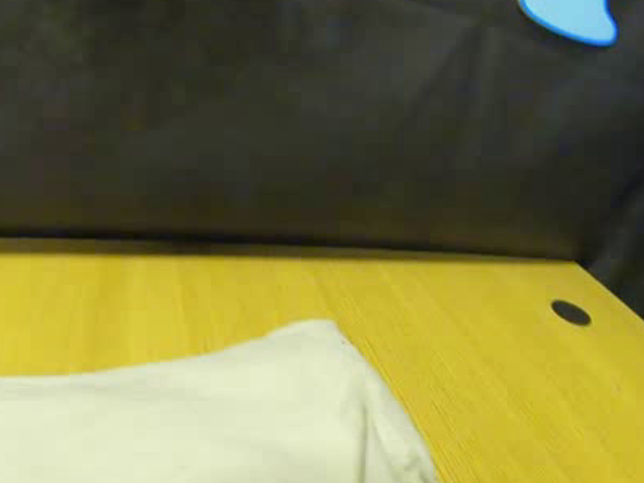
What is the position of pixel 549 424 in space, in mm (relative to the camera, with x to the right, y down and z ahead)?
(201, 173, 390)

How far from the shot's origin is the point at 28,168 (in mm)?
385

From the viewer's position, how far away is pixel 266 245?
0.542m

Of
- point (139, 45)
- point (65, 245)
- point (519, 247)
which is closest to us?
point (139, 45)

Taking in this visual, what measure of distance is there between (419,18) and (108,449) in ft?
1.436

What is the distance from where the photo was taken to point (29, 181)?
392 millimetres

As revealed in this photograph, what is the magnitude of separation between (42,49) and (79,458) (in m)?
0.331

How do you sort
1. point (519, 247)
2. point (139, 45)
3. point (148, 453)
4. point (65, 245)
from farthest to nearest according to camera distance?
point (519, 247), point (65, 245), point (139, 45), point (148, 453)

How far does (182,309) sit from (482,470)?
11.26 inches

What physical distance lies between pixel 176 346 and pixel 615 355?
481mm

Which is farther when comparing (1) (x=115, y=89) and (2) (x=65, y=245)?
(2) (x=65, y=245)

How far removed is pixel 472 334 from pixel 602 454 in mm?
187

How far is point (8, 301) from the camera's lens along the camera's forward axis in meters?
0.381

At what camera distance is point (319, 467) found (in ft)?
0.760

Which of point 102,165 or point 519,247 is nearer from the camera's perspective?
point 102,165

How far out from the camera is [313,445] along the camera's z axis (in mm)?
244

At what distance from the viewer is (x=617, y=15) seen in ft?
1.514

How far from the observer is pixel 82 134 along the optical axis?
1.266ft

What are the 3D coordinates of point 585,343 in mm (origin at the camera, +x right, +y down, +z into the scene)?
(303, 124, 525)

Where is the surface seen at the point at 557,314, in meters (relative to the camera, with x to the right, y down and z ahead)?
(0.284, 0.092, 0.567)

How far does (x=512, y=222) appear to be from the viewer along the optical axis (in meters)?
0.593

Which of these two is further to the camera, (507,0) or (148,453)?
(507,0)

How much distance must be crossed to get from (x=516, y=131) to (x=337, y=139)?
0.664 ft
